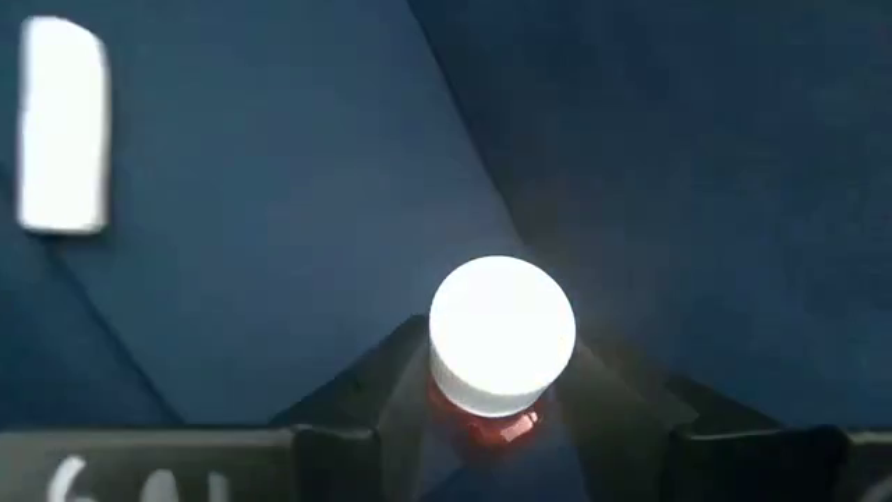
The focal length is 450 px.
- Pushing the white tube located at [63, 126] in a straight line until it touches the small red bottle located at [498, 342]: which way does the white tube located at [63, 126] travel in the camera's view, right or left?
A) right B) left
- A) right
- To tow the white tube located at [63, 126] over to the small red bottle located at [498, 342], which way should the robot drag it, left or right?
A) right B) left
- A) right
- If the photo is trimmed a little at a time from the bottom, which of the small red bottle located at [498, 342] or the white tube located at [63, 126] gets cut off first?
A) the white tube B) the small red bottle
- B) the small red bottle
